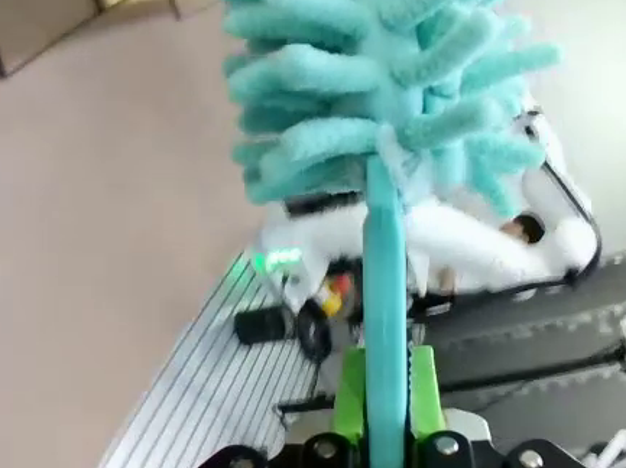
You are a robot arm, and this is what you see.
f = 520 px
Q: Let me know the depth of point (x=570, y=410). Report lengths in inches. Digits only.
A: 113.3
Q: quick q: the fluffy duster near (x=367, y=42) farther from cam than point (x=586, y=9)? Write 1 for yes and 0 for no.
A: 0
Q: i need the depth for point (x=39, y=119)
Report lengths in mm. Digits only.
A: 496
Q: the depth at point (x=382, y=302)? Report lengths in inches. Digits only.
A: 4.6
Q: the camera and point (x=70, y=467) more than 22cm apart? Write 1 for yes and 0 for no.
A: 1
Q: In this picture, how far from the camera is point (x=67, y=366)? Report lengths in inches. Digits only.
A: 18.3
